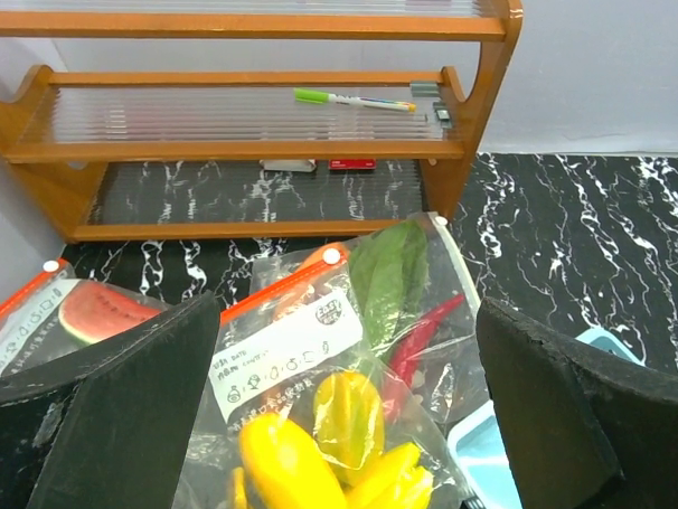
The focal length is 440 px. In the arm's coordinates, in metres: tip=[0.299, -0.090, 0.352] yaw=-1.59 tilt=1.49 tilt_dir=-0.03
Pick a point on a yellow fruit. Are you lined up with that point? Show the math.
Yellow fruit: at (294, 481)
Spot straight below the gripper: (329, 452)
Error right in the image ≈ -0.026 m
Error up in the image ≈ -0.023 m
Image right, in the arm's axes = (cos(yaw), sin(yaw)) = (cos(-1.59), sin(-1.59)) = (-0.019, -1.000)
Image up, in the arm's axes = (-sin(yaw), cos(yaw)) = (1.000, -0.019)
Move = error right × image right + error up × image up = -0.026 × (-0.019, -1.000) + (-0.023) × (1.000, -0.019) = (-0.023, 0.026) m
Goal = tip + move = (0.299, -0.090) + (-0.023, 0.026) = (0.276, -0.064) m
Distance to move = √((-0.023)² + 0.026²) = 0.035 m
Lined up (within 0.02 m)? 0.035 ≥ 0.02, so no
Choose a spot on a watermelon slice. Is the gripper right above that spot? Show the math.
Watermelon slice: at (95, 312)
Spot straight below the gripper: (329, 452)
Error right in the image ≈ -0.250 m
Error up in the image ≈ 0.140 m
Image right, in the arm's axes = (cos(yaw), sin(yaw)) = (cos(-1.59), sin(-1.59)) = (-0.019, -1.000)
Image up, in the arm's axes = (-sin(yaw), cos(yaw)) = (1.000, -0.019)
Move = error right × image right + error up × image up = -0.250 × (-0.019, -1.000) + 0.140 × (1.000, -0.019) = (0.145, 0.247) m
Goal = tip + move = (0.299, -0.090) + (0.145, 0.247) = (0.444, 0.157) m
Distance to move = √(0.145² + 0.247²) = 0.286 m
Lined up (within 0.02 m)? 0.286 ≥ 0.02, so no
